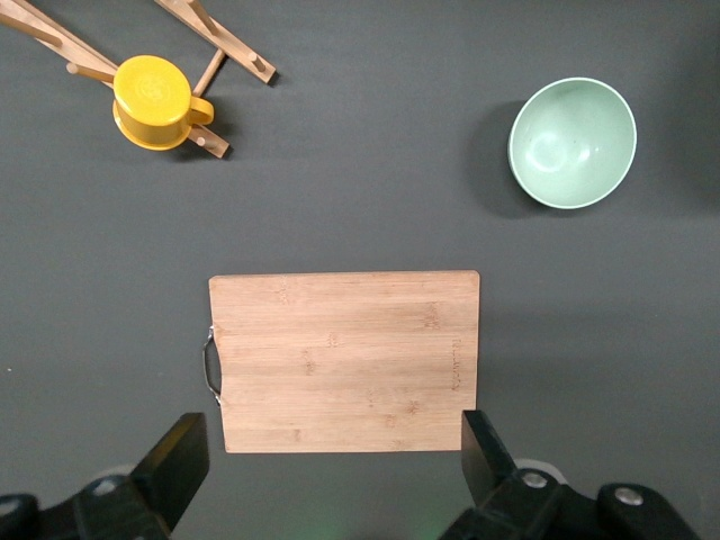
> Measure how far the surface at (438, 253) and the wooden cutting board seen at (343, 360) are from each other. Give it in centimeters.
Roughly 17.8 cm in a straight line.
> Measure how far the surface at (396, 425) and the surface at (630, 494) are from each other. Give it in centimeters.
Roughly 49.4 cm in a straight line.
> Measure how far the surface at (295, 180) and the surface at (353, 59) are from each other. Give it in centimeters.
Roughly 15.3 cm in a straight line.
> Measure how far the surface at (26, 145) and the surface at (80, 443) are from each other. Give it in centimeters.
Roughly 39.1 cm in a straight line.
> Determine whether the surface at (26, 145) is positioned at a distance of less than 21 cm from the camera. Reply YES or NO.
NO
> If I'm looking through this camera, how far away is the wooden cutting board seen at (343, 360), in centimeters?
Looks like 55.2 cm.
